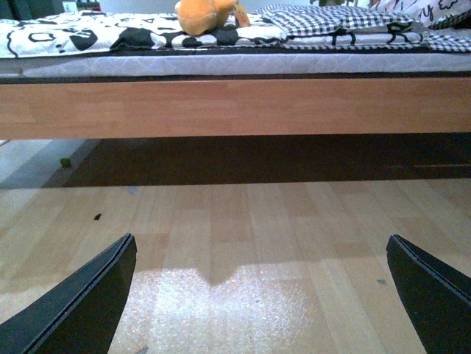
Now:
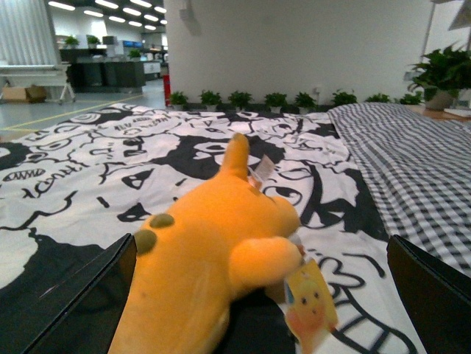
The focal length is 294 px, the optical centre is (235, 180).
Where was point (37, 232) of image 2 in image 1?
out of view
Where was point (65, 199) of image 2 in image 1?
out of view
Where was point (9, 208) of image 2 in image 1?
out of view
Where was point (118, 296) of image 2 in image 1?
on the gripper
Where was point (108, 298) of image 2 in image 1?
on the gripper
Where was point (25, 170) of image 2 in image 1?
out of view
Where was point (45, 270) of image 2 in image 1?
out of view
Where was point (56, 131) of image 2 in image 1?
out of view
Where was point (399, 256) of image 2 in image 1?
on the gripper
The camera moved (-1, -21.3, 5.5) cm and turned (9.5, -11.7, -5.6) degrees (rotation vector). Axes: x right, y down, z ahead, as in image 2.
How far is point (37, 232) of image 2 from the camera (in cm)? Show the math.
In image 1: out of view, so can't triangulate
Estimated depth ≈ 45.0 cm
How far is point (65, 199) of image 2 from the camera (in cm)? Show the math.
In image 1: out of view, so can't triangulate
Estimated depth ≈ 56.0 cm
